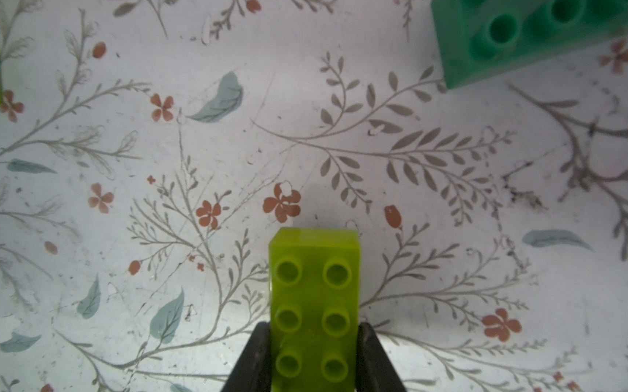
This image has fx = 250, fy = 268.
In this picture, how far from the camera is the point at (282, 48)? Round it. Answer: 10 cm
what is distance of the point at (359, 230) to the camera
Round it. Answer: 11 cm
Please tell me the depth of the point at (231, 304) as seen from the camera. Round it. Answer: 12 cm
